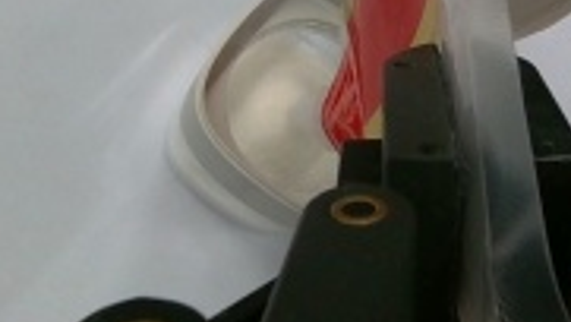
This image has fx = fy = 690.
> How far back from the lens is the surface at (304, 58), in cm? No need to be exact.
33 cm.
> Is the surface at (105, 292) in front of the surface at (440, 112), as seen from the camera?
Nope.
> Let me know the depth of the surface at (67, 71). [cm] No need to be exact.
30 cm.
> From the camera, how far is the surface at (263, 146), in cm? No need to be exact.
32 cm.
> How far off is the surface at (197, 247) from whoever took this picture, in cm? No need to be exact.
31 cm.
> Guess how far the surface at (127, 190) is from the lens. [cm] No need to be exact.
30 cm.
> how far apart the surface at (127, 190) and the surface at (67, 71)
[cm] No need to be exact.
6 cm.
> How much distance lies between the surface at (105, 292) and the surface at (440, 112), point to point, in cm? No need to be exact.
23 cm.
